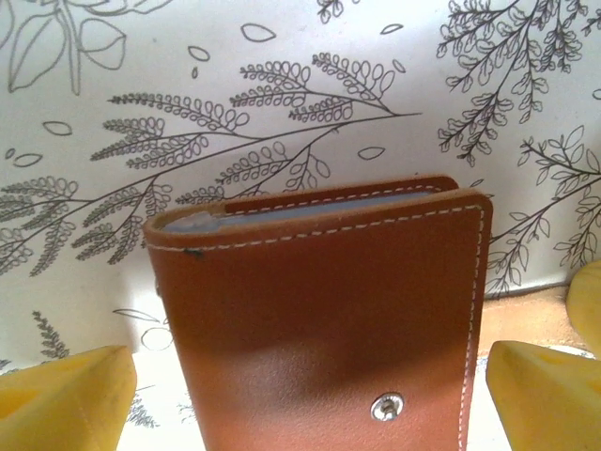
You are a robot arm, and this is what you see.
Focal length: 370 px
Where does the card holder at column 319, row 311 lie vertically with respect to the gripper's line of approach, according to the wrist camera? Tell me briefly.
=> I'd say 0.8 in up.
